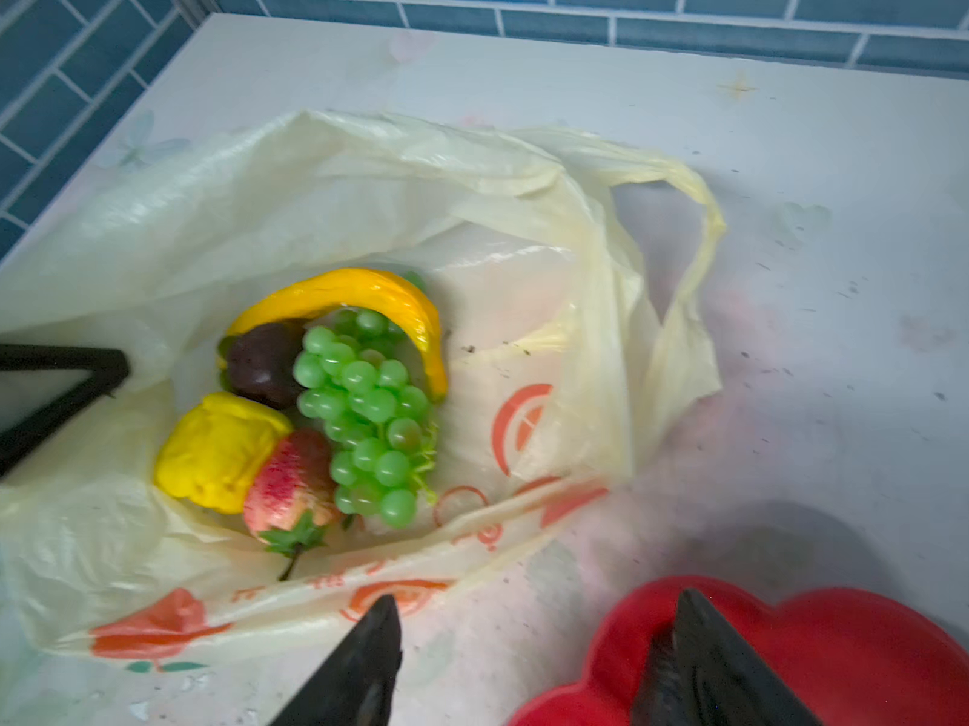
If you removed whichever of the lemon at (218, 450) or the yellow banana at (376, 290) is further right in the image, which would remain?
the lemon
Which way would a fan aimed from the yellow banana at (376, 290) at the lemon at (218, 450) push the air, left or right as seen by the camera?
left
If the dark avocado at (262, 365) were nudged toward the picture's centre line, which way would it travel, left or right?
right
